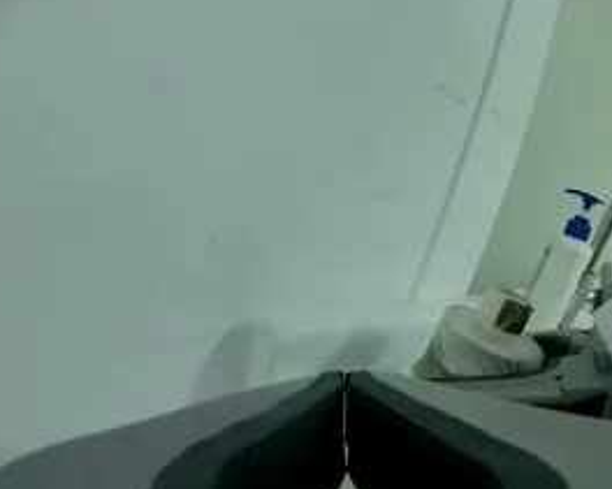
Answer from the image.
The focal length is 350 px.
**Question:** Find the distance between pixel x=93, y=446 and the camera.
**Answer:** 7.1 cm

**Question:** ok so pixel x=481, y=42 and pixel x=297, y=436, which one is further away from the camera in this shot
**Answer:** Pixel x=481, y=42

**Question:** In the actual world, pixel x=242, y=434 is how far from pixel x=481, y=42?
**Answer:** 32.6 cm

